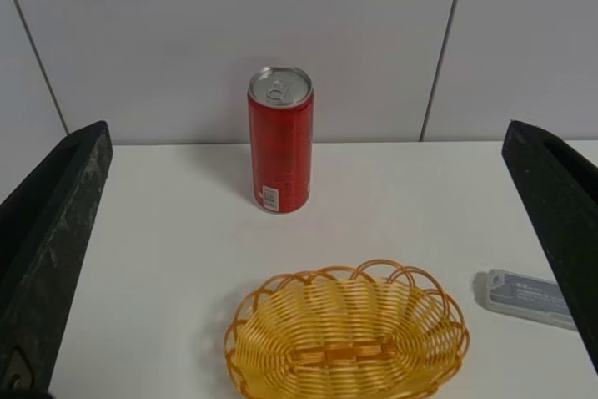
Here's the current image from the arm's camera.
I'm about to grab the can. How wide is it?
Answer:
roughly 0.053 metres
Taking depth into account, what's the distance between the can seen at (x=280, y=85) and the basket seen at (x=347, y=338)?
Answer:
roughly 0.212 metres
